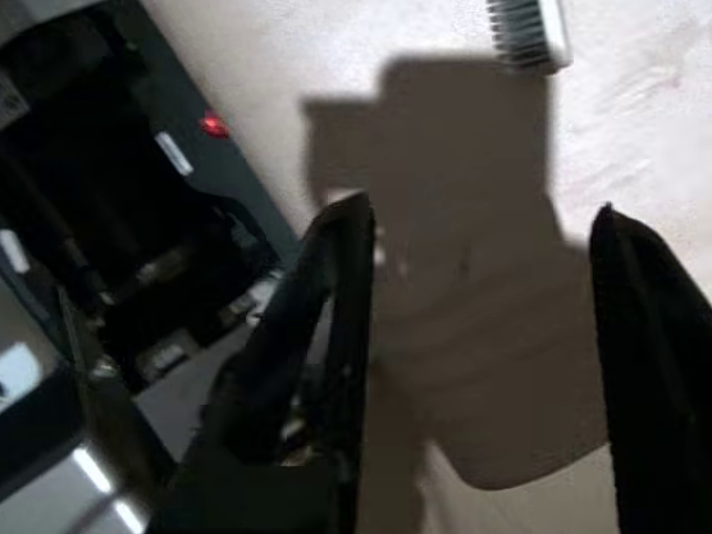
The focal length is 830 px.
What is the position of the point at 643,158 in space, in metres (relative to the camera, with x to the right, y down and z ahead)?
(0.079, -0.030, 0.222)

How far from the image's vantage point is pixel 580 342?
232 millimetres

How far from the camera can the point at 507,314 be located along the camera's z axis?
233mm

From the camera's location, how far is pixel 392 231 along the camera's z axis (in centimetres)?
23.5

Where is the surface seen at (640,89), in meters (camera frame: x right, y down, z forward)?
(0.077, -0.049, 0.219)

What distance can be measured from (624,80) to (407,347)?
0.096m

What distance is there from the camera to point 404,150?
23.0 centimetres

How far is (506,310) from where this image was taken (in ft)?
0.766

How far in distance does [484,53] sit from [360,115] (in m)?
0.038

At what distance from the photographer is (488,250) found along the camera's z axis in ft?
0.759

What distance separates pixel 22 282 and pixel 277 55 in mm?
198

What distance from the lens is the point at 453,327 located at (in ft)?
0.776

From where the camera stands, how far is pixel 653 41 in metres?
0.217

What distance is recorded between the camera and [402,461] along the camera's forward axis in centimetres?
99.7

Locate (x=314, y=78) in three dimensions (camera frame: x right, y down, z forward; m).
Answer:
(-0.011, -0.053, 0.231)

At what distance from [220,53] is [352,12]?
0.128 ft
